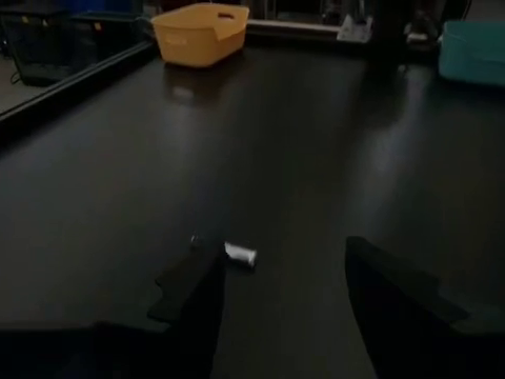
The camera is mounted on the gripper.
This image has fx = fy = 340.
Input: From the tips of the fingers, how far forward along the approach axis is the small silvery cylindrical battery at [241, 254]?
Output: 9.7cm
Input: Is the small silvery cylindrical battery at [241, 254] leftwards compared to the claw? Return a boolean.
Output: True
